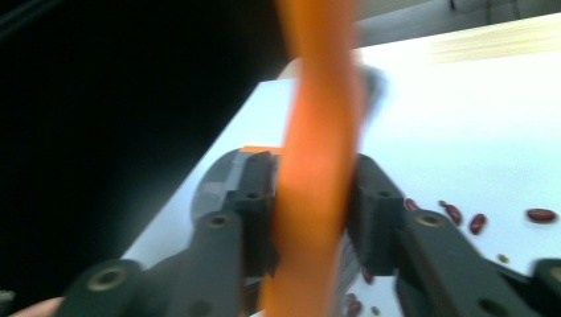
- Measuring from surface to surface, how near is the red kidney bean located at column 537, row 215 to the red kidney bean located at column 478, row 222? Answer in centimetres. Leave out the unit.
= 2.4
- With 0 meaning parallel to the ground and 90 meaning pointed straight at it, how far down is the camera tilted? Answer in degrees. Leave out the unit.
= 37
